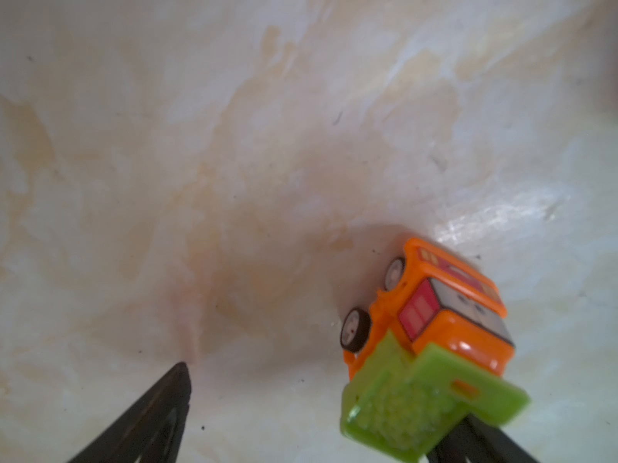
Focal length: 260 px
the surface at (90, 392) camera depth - 11.5 centimetres
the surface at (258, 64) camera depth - 6.5 centimetres
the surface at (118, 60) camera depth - 6.6 centimetres
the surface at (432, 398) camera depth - 6.4 centimetres
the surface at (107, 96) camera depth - 7.0 centimetres
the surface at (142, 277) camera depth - 9.1 centimetres
